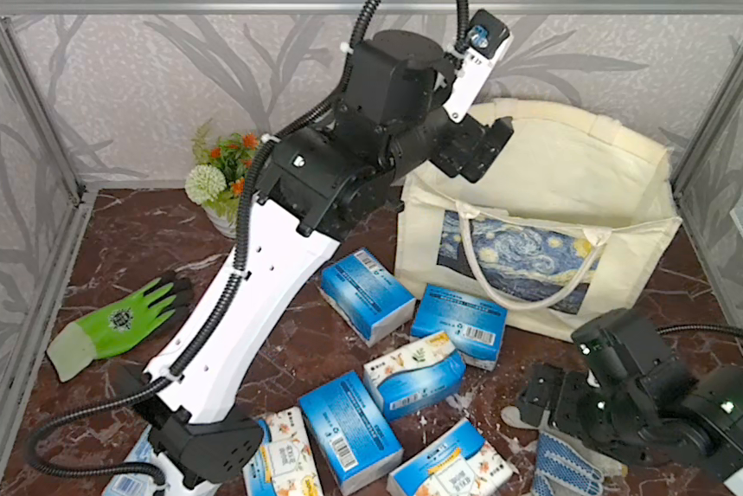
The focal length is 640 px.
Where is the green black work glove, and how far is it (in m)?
(134, 321), 1.022 m
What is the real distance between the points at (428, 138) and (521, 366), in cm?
54.6
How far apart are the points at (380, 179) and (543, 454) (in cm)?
57.0
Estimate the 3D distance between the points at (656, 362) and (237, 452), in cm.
37.1
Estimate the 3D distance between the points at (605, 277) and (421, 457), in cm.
36.2
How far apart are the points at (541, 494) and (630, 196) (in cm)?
44.3
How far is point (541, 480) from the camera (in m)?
0.855
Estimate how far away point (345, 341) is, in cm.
102.0
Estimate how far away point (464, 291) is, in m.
1.008
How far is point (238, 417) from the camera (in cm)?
55.7
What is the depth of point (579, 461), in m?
0.863
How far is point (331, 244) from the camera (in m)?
0.497
